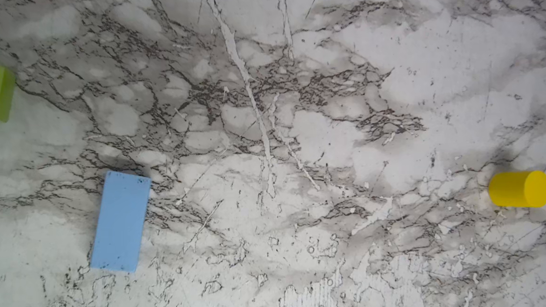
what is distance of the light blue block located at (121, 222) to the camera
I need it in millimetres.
Somewhere near 207 mm.
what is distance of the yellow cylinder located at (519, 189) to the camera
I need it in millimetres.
Somewhere near 269 mm.
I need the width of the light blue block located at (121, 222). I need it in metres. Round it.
It's about 0.03 m across.
